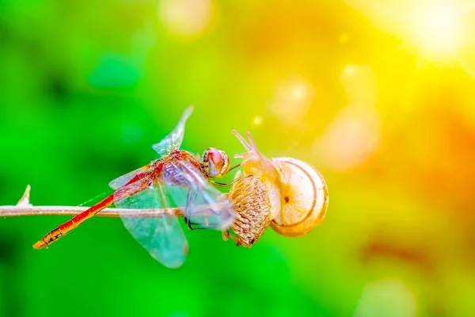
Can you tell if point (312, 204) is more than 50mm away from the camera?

Yes.

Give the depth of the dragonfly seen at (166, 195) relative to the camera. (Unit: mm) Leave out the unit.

116

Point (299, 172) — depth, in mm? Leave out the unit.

116

